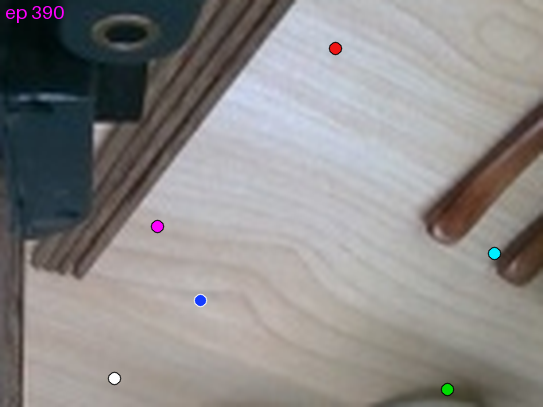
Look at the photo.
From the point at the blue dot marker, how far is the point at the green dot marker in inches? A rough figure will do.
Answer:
~5 inches
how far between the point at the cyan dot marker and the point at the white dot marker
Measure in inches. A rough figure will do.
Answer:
~6 inches
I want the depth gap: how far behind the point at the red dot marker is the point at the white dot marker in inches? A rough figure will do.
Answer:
~2 inches
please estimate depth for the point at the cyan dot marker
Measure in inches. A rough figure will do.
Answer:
~13 inches
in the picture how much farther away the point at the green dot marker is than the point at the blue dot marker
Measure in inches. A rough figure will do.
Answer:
~3 inches
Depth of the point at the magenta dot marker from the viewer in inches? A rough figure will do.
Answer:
~11 inches
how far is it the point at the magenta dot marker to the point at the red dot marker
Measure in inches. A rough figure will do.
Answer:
~3 inches
